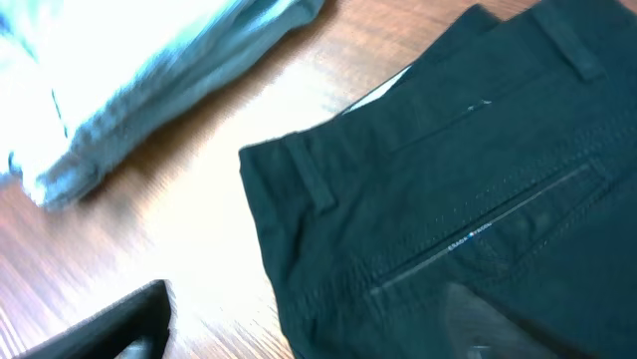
The left-right offset of the cloth at (461,184) with respect to the end effector is 0.079 meters right.
For the fingertips to be even with the cloth at (461,184), the arm must advance 0.088 meters.
